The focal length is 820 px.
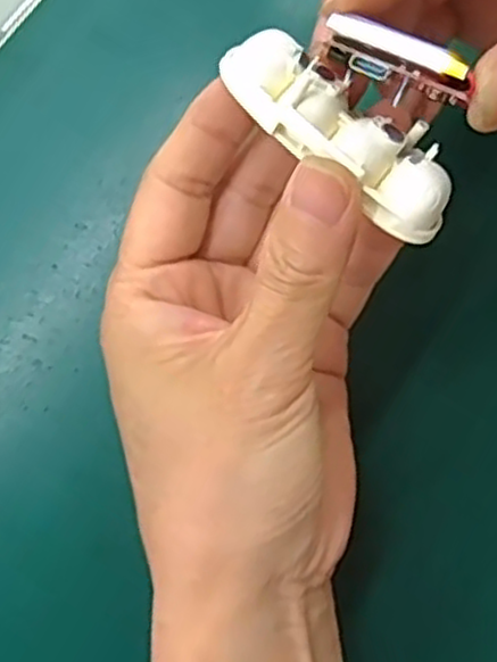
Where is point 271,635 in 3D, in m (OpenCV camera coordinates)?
(0.005, 0.072, 0.207)

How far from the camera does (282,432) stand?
19.3cm

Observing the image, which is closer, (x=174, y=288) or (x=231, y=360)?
(x=231, y=360)

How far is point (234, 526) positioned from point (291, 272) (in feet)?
0.196

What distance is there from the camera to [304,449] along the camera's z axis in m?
0.195

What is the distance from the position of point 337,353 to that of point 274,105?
77 millimetres

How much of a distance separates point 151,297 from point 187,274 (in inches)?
0.44

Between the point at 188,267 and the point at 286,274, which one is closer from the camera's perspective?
the point at 286,274

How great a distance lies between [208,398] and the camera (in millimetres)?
194

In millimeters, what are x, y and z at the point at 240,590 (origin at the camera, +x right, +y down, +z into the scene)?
(-2, 60, 200)

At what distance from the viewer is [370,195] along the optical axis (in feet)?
0.609

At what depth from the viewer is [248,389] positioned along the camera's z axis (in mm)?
192

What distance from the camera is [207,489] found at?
0.195 metres

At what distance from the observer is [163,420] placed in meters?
0.200

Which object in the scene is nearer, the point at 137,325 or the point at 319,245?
the point at 319,245

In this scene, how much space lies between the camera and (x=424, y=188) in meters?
0.183

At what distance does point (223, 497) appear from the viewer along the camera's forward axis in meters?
0.194

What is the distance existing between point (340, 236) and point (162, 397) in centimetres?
5.9

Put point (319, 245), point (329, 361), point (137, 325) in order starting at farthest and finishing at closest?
point (329, 361)
point (137, 325)
point (319, 245)

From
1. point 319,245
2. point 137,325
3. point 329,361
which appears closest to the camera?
point 319,245

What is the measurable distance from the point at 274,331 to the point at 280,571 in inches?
2.36

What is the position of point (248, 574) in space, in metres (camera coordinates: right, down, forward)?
(0.000, 0.056, 0.199)

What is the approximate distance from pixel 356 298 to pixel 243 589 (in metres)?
0.083
